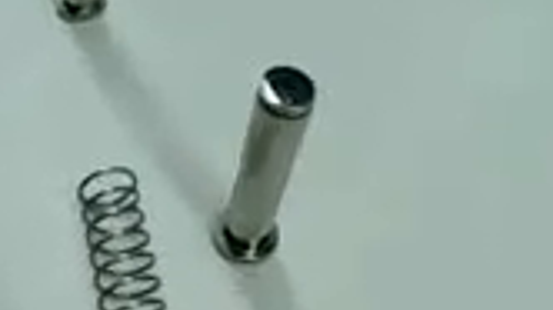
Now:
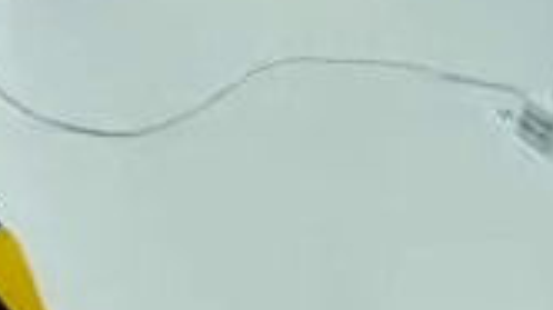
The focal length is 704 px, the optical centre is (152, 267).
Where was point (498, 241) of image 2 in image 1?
out of view
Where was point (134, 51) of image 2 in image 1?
out of view
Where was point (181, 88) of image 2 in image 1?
out of view
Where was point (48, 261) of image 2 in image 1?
out of view
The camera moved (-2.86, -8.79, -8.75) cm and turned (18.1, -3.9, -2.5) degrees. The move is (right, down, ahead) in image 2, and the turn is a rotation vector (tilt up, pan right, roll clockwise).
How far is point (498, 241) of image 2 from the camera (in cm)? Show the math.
In image 1: out of view, so can't triangulate
Depth ≈ 42.5 cm
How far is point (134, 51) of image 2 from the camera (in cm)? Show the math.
In image 1: out of view, so can't triangulate
Depth ≈ 60.7 cm
